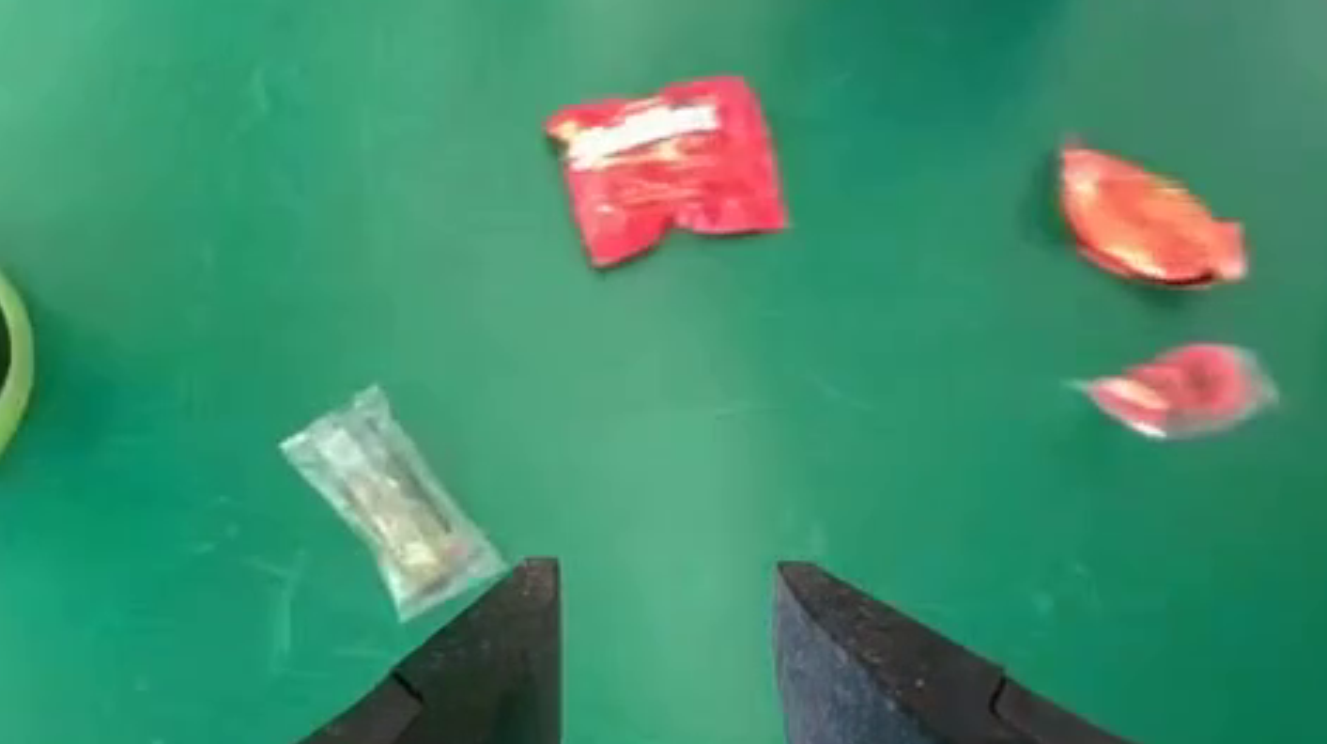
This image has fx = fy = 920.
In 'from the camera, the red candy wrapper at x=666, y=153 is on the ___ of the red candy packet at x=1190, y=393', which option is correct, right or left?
left
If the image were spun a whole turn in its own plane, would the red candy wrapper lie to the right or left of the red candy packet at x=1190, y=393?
left
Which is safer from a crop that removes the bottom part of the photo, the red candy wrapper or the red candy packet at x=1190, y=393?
the red candy wrapper
